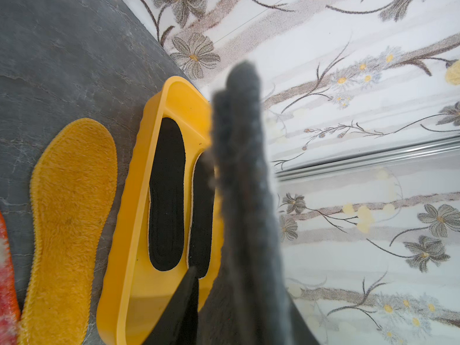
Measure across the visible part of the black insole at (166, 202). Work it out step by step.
True size ≈ 22.8 cm
Opposite edges: (165, 270), (168, 118)
Size in pixels = √((168 - 165)² + (270 - 118)²) = 152 px
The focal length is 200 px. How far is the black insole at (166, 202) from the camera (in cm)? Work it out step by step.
Distance from the camera = focal length · true size / size in pixels = 200 · 22.8 / 152 = 30.0 cm
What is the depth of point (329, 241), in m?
0.727
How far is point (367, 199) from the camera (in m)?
0.730
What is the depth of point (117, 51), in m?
0.297
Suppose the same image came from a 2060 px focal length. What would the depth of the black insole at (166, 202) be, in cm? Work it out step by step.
Distance from the camera = focal length · true size / size in pixels = 2060 · 22.8 / 152 = 309.0 cm
